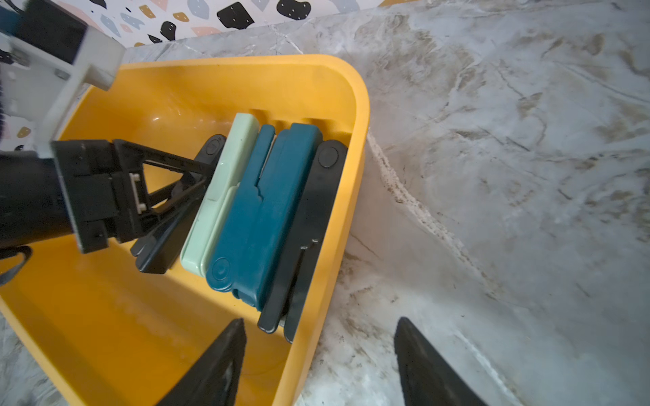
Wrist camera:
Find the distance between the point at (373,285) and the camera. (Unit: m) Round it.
About 0.17 m

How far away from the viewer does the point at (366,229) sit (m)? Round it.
About 0.18 m

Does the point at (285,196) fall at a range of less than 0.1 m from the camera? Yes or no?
No

